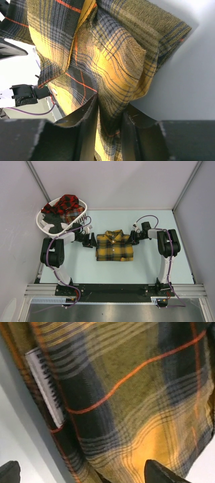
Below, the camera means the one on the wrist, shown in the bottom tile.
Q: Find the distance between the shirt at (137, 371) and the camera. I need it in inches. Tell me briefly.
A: The distance between the lens and the shirt at (137, 371) is 6.4 in.
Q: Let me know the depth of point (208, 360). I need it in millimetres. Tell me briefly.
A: The depth of point (208, 360) is 208 mm.
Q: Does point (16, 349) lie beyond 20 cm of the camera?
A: no
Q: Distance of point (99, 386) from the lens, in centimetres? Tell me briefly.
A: The distance from the camera to point (99, 386) is 14.3 cm.
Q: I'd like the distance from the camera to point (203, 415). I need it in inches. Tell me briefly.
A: In this image, the depth of point (203, 415) is roughly 8.9 in.
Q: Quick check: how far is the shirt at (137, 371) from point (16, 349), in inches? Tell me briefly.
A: Going straight from the shirt at (137, 371) to point (16, 349) covers 2.7 in.
